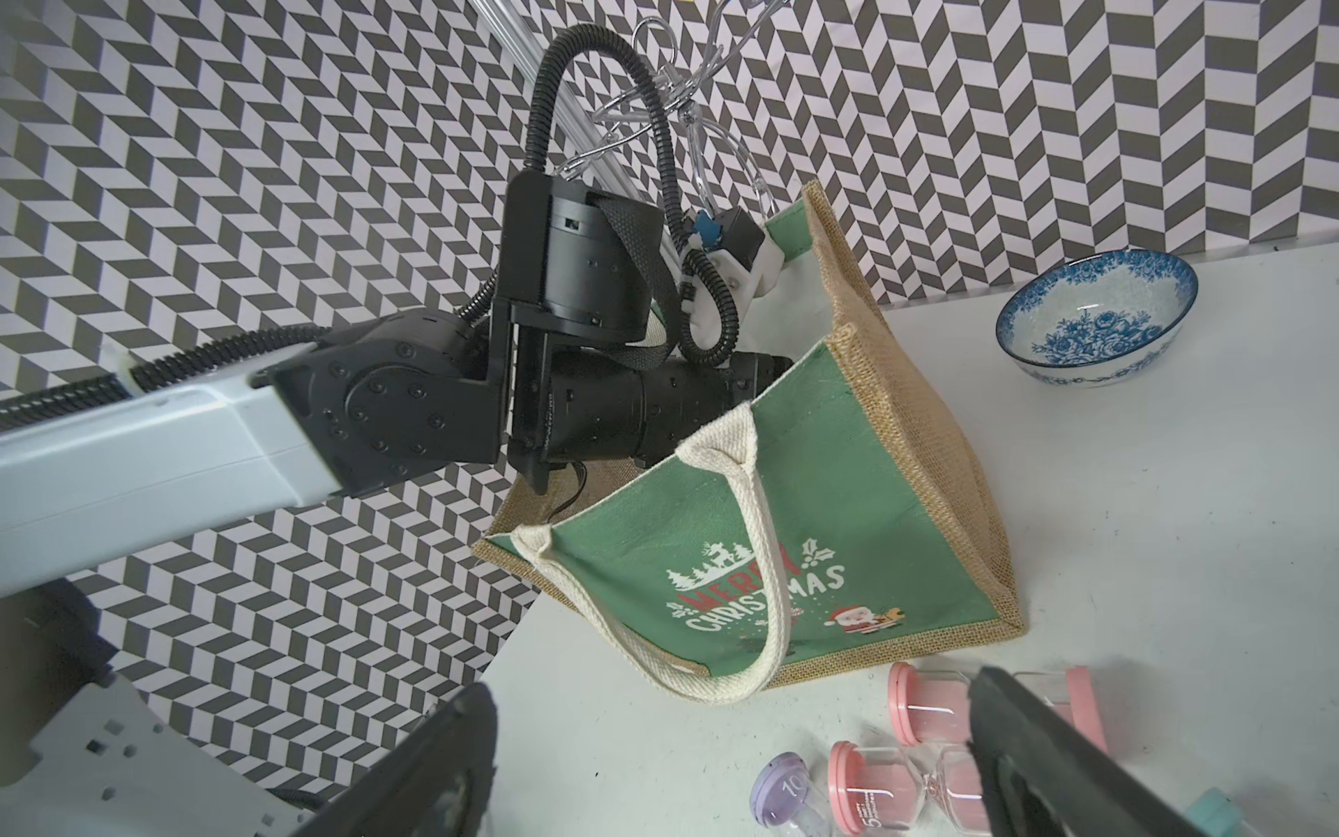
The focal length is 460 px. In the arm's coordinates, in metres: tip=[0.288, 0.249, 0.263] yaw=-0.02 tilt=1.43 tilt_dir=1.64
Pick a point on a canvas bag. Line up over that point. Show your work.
Canvas bag: pixel (802, 550)
Going straight down, the gripper lands: below the picture
Gap right in the picture ≈ -0.010 m
Gap up in the picture ≈ 0.126 m
Picture right, in the arm's axes = (cos(yaw), sin(yaw)) = (cos(-0.02), sin(-0.02)) = (1.000, -0.020)
Picture up, in the arm's axes = (-sin(yaw), cos(yaw)) = (0.020, 1.000)
Move = gap right · picture right + gap up · picture up = -0.010 · (1.000, -0.020) + 0.126 · (0.020, 1.000) = (-0.007, 0.126) m
New position = tip + move = (0.288, 0.249) + (-0.007, 0.126) = (0.281, 0.375) m
Distance to move = √((-0.007)² + 0.126²) = 0.126 m
Lined up before the move (within 0.02 m)? 0.126 ≥ 0.02, so no
